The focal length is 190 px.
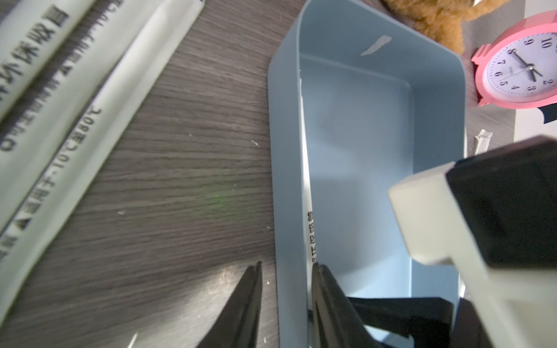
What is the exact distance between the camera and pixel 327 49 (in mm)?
123

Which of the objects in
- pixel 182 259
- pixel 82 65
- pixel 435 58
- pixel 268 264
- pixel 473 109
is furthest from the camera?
pixel 473 109

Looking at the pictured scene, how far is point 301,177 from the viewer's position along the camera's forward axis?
0.275 feet

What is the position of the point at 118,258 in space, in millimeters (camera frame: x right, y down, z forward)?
(-70, 36, 83)

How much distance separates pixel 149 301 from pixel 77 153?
0.07 metres

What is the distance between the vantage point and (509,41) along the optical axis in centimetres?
25.1

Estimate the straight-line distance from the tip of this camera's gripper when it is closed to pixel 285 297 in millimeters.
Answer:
24

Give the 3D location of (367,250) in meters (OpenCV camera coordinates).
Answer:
(0.072, 0.065, 0.166)

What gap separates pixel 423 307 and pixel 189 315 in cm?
11.8

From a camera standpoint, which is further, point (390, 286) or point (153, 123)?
point (390, 286)

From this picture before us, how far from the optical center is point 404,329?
0.10 meters

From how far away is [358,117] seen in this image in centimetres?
15.3

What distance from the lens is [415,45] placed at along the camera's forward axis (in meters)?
0.13

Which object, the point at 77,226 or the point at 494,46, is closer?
the point at 77,226

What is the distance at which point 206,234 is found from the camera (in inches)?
4.00

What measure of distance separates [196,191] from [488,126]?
1.578ft

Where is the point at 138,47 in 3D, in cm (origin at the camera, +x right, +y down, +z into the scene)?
(-6.0, -4.7, 8.0)

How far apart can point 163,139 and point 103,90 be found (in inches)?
1.01

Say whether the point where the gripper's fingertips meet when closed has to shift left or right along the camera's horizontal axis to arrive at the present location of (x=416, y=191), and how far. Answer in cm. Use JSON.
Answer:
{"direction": "right", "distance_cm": 4.2}

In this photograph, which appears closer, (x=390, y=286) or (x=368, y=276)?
(x=368, y=276)

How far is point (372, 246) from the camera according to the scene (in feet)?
0.55

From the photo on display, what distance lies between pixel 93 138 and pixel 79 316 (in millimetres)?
67

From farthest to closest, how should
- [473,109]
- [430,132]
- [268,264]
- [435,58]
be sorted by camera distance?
[473,109] > [430,132] > [435,58] > [268,264]

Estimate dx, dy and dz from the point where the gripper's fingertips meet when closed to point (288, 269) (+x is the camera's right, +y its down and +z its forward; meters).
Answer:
(0.003, 0.000, 0.008)

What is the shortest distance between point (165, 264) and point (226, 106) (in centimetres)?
7.9

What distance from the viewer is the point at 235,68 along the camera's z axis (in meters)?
0.10

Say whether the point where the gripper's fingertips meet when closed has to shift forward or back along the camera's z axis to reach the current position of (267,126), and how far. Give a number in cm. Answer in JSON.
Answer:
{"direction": "forward", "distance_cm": 2.2}
